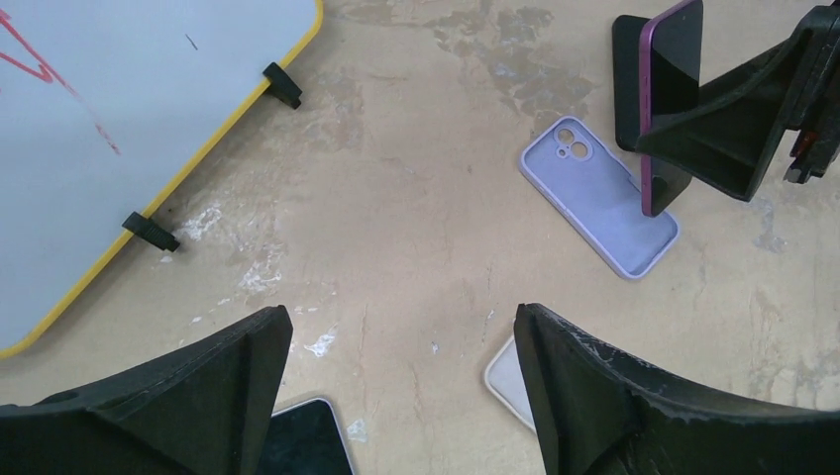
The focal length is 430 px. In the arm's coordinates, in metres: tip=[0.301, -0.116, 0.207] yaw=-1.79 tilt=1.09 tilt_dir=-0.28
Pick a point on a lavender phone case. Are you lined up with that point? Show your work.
Lavender phone case: at (587, 185)
Where the gripper would land if it went straight down: (383, 335)
Offset right in the picture: about 0.182 m
Offset up in the picture: about 0.136 m
Picture right, in the arm's axes = (cos(yaw), sin(yaw)) = (cos(-1.79), sin(-1.79)) = (-0.217, -0.976)
Picture up, in the arm's axes = (-sin(yaw), cos(yaw)) = (0.976, -0.217)
Move = offset right * picture right + offset up * picture up = 0.182 * (-0.217, -0.976) + 0.136 * (0.976, -0.217) = (0.093, -0.207) m
Goal = tip + move = (0.301, -0.116) + (0.093, -0.207) = (0.394, -0.323) m
Length of the move = sqrt(0.093^2 + (-0.207)^2) = 0.227 m
Lined up (within 0.02 m)? 0.227 >= 0.02, so no
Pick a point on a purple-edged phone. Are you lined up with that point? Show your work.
Purple-edged phone: at (672, 32)
Where the gripper would land if it went straight down: (383, 335)
Offset right in the picture: about 0.174 m
Offset up in the picture: about 0.187 m
Picture right, in the arm's axes = (cos(yaw), sin(yaw)) = (cos(-1.79), sin(-1.79)) = (-0.217, -0.976)
Picture up, in the arm's axes = (-sin(yaw), cos(yaw)) = (0.976, -0.217)
Move = offset right * picture right + offset up * picture up = 0.174 * (-0.217, -0.976) + 0.187 * (0.976, -0.217) = (0.145, -0.210) m
Goal = tip + move = (0.301, -0.116) + (0.145, -0.210) = (0.446, -0.326) m
Length of the move = sqrt(0.145^2 + (-0.210)^2) = 0.255 m
Lined up (within 0.02 m)? 0.255 >= 0.02, so no
